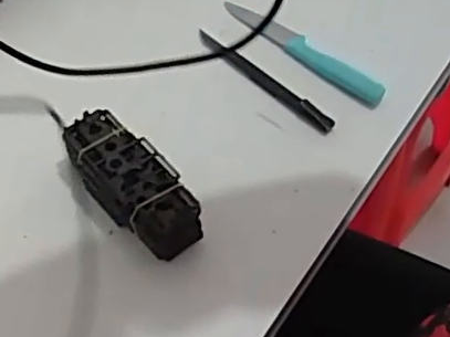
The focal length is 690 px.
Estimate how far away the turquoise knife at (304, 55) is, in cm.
60.5
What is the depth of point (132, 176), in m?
0.476
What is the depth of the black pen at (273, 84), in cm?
58.5
